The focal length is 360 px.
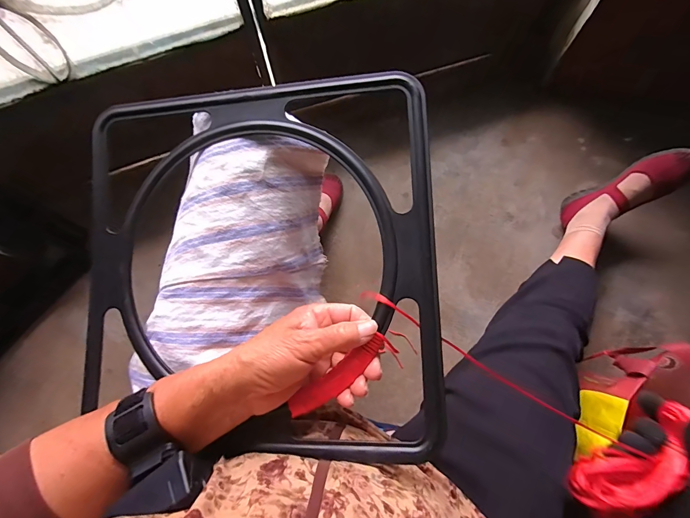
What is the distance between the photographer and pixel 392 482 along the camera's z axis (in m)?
0.273

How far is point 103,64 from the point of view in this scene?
0.656 meters

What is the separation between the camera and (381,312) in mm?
300

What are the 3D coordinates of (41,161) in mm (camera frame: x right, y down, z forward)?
(-607, -194, 719)

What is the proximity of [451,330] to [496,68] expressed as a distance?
688mm

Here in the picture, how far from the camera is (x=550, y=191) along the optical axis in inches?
34.14

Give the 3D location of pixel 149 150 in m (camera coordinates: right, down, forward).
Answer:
(-0.211, -0.117, 0.389)

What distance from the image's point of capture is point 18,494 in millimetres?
246

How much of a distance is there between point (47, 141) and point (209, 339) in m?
0.673

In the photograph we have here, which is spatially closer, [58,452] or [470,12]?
[58,452]

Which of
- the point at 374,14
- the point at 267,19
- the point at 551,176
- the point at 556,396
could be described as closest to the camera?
the point at 556,396

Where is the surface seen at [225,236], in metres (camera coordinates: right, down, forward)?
(-0.109, -0.021, 0.331)

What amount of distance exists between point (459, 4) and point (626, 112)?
0.489 meters

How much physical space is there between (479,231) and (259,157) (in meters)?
0.655

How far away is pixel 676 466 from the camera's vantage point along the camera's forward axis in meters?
0.307

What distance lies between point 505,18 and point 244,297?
0.939 metres

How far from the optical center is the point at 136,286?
0.349 metres

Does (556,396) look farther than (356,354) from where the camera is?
Yes

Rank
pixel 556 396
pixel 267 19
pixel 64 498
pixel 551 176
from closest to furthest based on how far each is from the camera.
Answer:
pixel 64 498, pixel 556 396, pixel 267 19, pixel 551 176

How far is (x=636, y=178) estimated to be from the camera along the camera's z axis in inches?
27.83

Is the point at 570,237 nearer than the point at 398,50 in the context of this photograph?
Yes

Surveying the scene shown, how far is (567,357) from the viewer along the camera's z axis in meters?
0.477

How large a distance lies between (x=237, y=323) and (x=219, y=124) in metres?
0.190
